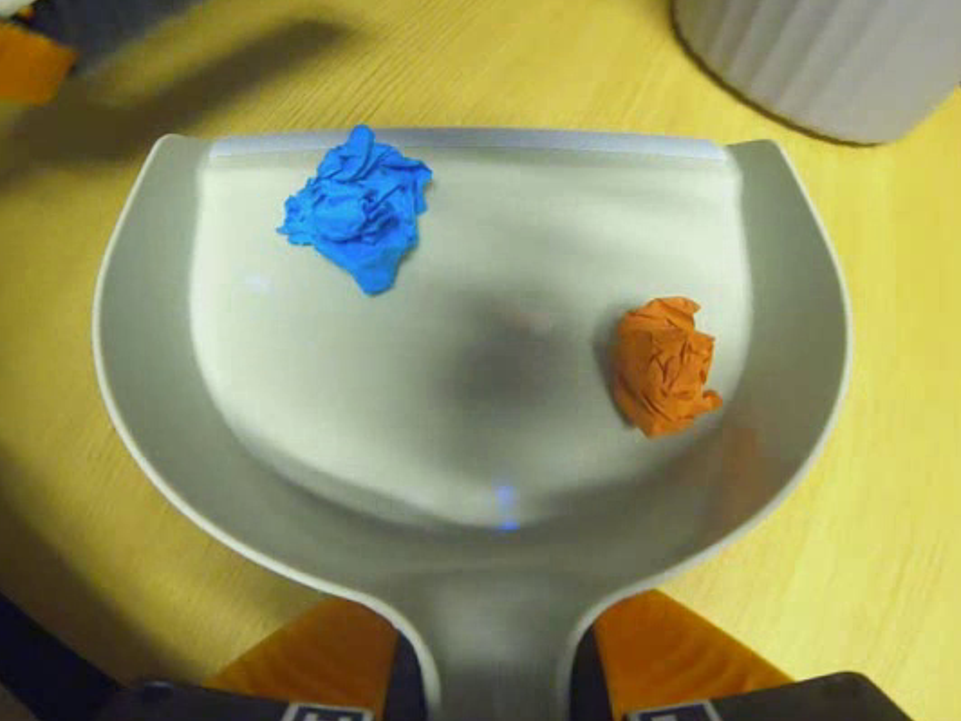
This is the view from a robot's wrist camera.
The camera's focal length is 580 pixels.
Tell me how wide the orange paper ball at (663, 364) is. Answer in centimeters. 2.9
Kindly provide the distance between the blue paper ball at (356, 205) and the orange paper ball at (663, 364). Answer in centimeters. 10.0
